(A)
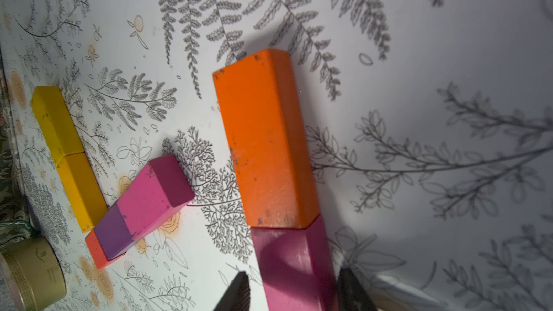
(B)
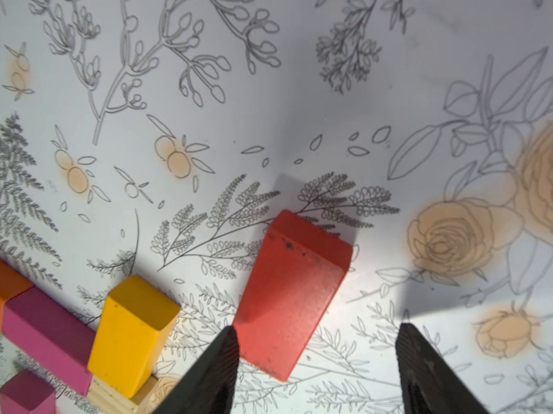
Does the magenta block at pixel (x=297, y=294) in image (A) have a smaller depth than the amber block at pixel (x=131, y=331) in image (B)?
Yep

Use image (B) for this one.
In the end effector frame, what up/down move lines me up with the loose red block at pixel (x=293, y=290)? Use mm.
17 mm up

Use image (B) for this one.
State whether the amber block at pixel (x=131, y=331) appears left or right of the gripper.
Left

